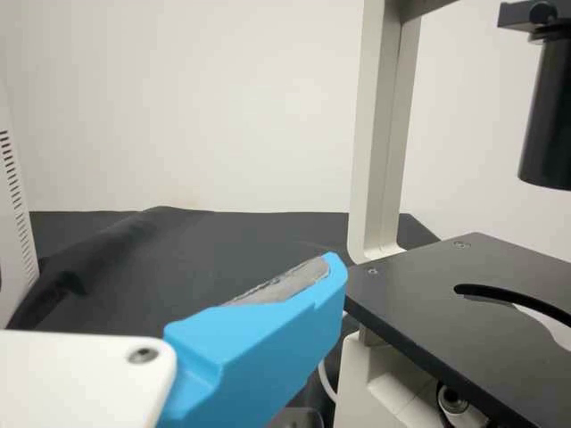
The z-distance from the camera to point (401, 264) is 295 mm.
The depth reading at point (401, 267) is 290 mm.
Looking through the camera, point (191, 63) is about 939 mm away.
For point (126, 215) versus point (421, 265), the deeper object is point (126, 215).
